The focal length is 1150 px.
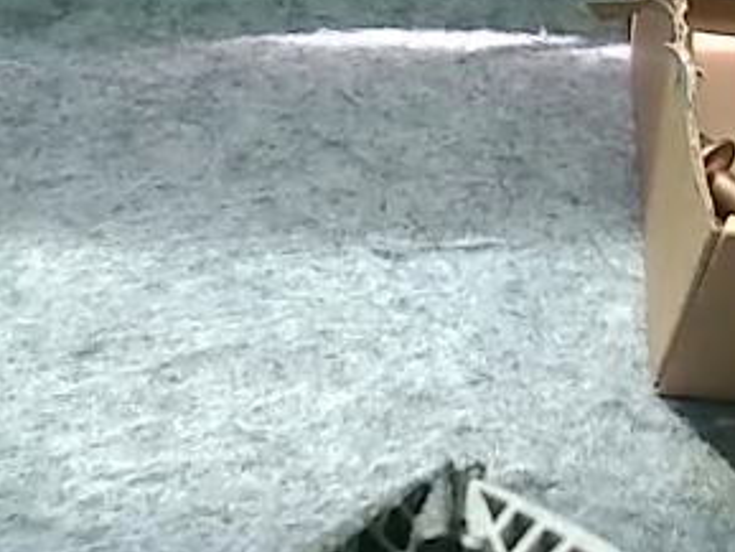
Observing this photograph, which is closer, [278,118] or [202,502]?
[202,502]

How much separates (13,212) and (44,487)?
71 millimetres

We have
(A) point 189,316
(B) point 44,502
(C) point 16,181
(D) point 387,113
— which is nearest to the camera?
(B) point 44,502

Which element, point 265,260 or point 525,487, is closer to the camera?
point 525,487

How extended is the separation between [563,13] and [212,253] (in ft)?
0.427

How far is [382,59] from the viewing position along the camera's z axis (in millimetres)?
304

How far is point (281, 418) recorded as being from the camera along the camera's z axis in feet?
0.746

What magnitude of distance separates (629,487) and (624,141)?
10.3 centimetres

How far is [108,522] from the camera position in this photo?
211mm

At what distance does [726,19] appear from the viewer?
320 mm

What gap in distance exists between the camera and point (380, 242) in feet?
0.853

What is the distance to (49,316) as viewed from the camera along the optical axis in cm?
24.2

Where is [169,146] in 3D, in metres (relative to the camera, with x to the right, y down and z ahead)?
(-0.045, -0.030, 0.278)

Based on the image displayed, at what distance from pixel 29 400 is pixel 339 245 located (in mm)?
72

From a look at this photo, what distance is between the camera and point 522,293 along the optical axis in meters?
0.251

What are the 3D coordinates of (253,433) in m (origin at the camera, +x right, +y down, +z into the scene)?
(-0.022, 0.030, 0.225)

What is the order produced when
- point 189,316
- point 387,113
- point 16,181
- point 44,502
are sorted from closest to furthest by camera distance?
1. point 44,502
2. point 189,316
3. point 16,181
4. point 387,113

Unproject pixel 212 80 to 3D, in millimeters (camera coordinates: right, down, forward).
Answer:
(-38, -48, 294)

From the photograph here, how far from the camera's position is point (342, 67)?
301mm

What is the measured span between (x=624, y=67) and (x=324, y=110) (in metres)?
0.083

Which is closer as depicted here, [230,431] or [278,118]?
[230,431]

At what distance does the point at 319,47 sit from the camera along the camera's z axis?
0.306 meters

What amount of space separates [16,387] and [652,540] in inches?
4.92
